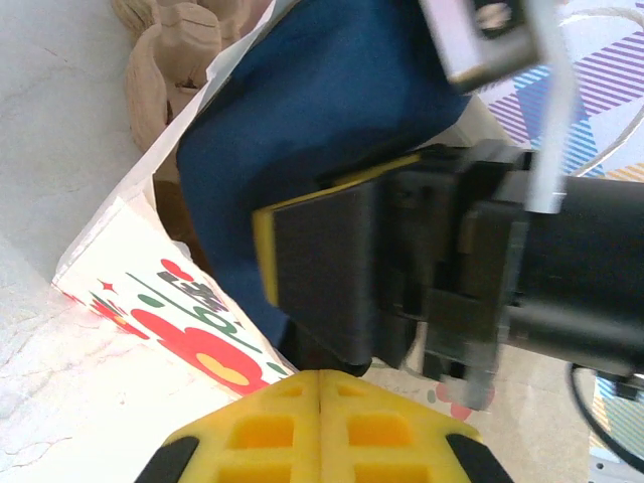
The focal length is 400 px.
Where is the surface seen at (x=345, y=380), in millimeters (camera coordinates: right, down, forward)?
(6, 29, 83)

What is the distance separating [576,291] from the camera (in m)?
0.100

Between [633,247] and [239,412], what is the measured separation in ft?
0.326

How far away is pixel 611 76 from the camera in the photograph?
570 mm

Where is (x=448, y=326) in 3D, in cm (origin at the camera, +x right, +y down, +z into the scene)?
(3.3, 2.1, 9.8)

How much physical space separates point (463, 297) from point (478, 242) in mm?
14

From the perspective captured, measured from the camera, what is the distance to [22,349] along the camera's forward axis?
268 mm

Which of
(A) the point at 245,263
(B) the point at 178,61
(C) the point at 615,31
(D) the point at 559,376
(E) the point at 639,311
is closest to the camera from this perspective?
(E) the point at 639,311

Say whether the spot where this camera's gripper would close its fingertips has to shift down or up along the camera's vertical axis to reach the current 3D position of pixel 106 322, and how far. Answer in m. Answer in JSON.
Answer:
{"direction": "down", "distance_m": 0.026}

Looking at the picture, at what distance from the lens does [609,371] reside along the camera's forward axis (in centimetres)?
10.5

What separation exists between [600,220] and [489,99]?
2.295 feet

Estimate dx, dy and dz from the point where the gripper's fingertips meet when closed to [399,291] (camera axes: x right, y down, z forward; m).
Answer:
(0.023, -0.021, 0.022)

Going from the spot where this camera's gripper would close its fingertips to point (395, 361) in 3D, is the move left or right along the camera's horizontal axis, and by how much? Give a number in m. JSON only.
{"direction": "right", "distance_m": 0.024}

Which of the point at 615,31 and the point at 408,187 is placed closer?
the point at 408,187

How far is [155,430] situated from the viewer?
307mm

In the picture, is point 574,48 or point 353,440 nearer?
point 353,440

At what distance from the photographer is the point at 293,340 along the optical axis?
253 mm

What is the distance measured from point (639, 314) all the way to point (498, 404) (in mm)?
132

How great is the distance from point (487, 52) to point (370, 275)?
0.065 m

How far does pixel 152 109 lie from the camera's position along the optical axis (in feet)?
0.896

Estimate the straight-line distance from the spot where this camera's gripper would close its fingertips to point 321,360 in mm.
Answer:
160

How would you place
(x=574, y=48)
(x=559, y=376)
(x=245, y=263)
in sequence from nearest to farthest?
1. (x=245, y=263)
2. (x=559, y=376)
3. (x=574, y=48)

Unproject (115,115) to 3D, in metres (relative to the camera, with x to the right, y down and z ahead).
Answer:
(-0.172, -0.109, 0.335)

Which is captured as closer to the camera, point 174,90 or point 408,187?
point 408,187

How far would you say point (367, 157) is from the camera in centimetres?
15.4

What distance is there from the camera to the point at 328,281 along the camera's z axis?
12.1cm

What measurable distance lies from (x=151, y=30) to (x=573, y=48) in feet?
2.037
